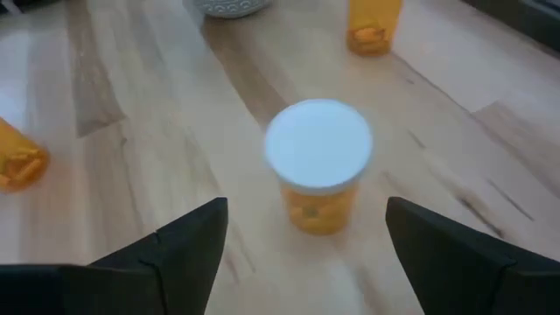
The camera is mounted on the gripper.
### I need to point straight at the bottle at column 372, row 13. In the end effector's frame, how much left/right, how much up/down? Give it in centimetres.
The sideways and vertical offset from the gripper's axis to the bottle at column 372, row 13 is 5.7 centimetres right and 8.4 centimetres up.

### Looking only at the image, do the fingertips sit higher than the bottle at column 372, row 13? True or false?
False.

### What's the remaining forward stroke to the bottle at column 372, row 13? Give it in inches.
Depth-wise, along the approach, the bottle at column 372, row 13 lies in front of the fingers by 5.5 inches.

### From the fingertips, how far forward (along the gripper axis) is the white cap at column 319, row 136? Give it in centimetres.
For the fingertips to be even with the white cap at column 319, row 136, the arm must advance 1.7 centimetres.

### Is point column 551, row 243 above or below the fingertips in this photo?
In the photo, point column 551, row 243 is below the fingertips.

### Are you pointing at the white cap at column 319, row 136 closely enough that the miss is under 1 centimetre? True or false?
False.

